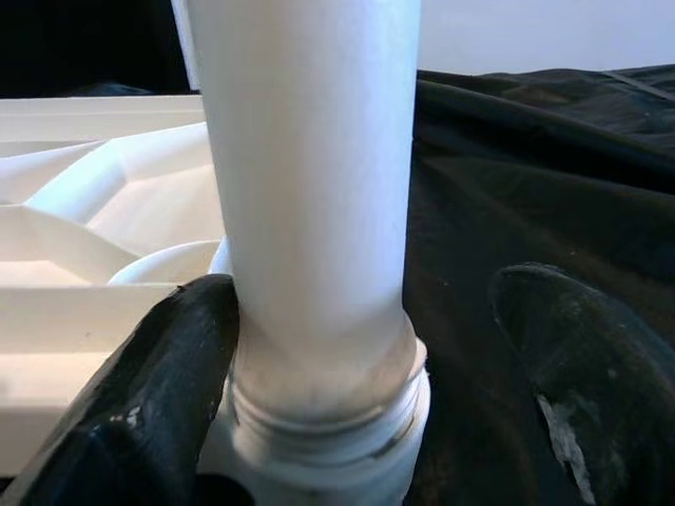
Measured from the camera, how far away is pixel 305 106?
0.204ft

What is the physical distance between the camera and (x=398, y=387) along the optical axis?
9.0 cm

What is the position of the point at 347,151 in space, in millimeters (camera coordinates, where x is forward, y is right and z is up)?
(66, 1, 15)

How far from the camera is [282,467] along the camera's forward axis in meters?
0.091

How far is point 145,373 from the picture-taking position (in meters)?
0.061

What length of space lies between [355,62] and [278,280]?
0.126 feet

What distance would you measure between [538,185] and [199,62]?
0.255 m

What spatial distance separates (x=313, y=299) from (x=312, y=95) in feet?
0.115

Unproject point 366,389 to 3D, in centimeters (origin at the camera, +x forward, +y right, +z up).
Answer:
(8.7, 0.6, -2.9)

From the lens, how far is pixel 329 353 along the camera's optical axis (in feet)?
0.273

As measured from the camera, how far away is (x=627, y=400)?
0.062m

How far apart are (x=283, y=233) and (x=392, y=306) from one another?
0.029 metres

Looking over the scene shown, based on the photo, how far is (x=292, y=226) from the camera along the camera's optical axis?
2.78 inches

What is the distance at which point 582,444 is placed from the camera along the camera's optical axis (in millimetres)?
69

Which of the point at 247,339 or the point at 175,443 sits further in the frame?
the point at 247,339

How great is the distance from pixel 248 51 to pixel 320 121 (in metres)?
0.014

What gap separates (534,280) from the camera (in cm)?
8.6

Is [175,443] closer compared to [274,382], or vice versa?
[175,443]

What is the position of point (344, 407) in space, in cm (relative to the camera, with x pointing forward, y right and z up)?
(8.6, 0.1, -3.2)

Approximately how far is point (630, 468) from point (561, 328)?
2.3cm
